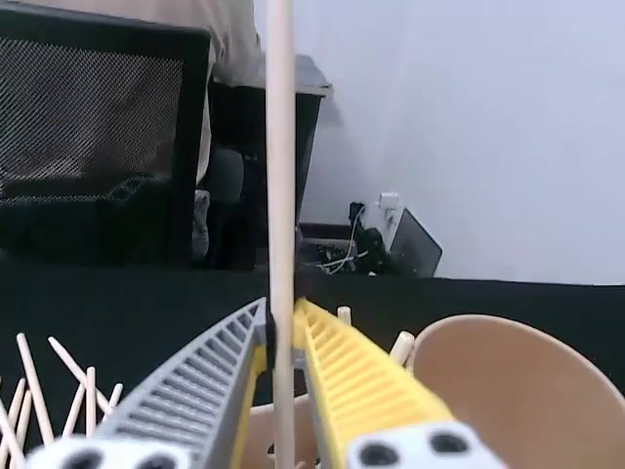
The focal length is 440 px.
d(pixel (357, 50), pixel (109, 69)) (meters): 1.119
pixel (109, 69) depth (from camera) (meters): 0.546
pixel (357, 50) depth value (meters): 1.500
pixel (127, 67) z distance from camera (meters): 0.550
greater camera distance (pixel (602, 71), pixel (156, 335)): pixel (602, 71)
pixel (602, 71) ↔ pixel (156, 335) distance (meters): 0.826
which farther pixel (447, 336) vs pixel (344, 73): pixel (344, 73)
